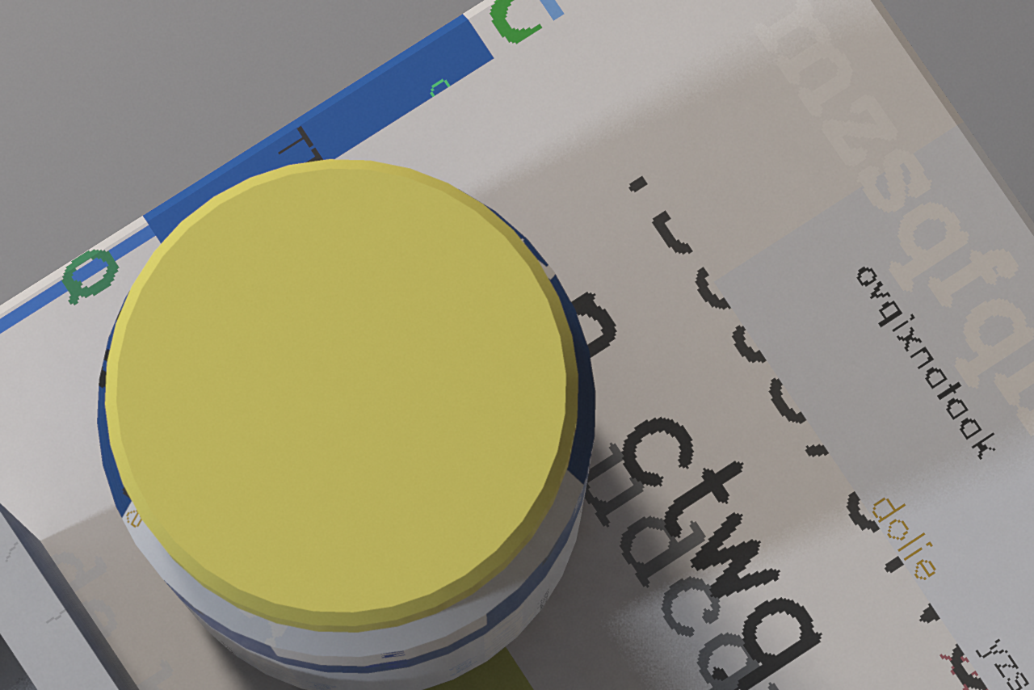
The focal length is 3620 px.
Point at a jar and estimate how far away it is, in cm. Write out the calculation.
Pixel: (350, 424)
Opposite edges: (97, 424), (594, 424)
Size in the image = 594 − 97 = 497 px
True size ≈ 8.2 cm
Distance = focal length × true size ÷ size in the image = 3620 × 8.2 ÷ 497 = 59.7 cm
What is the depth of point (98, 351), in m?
0.69
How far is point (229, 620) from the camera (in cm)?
59.2
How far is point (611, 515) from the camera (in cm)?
69.0
